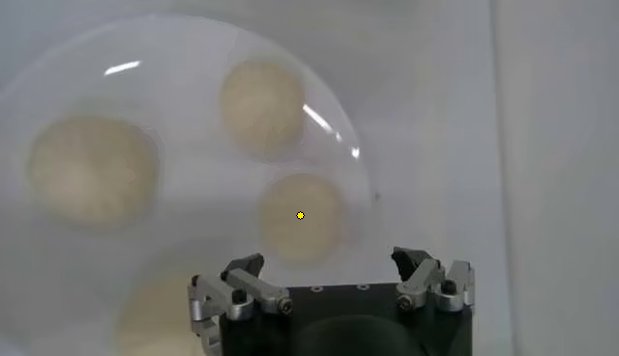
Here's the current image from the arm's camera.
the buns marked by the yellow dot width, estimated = 8.7 cm
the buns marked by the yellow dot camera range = 32.2 cm
